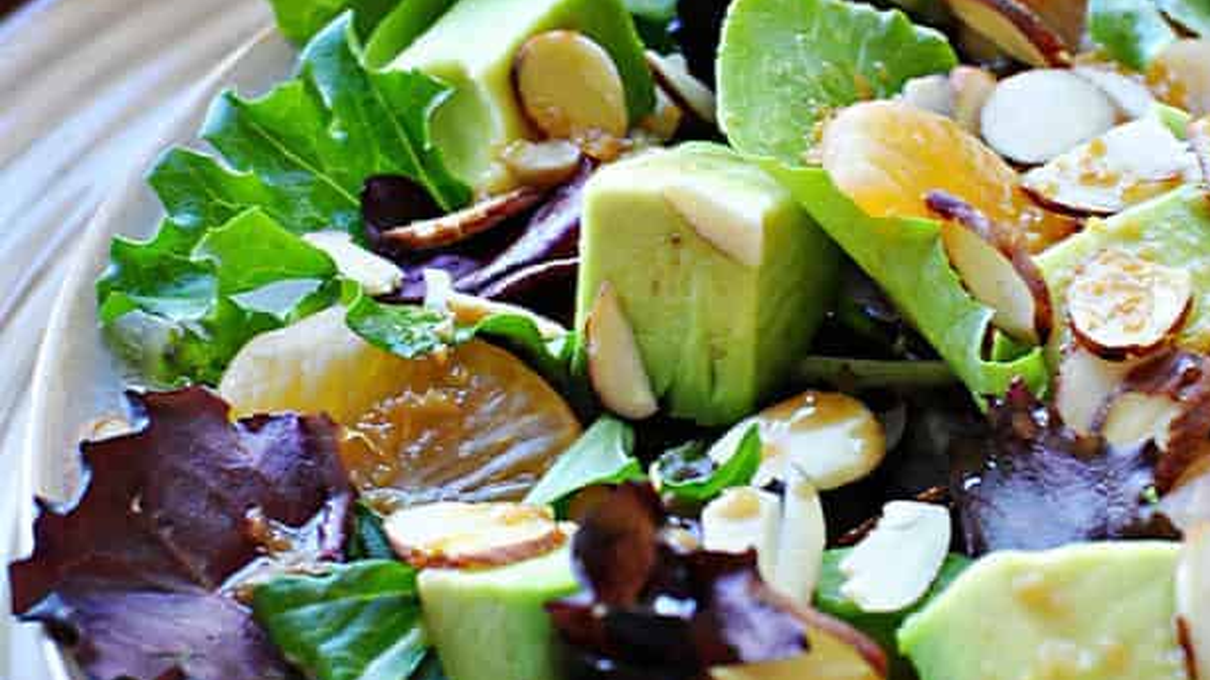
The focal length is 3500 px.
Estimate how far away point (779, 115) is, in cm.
29.1
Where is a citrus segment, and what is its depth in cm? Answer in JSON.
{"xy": [926, 167], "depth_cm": 28.4}
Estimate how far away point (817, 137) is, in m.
0.290
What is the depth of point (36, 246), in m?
0.320
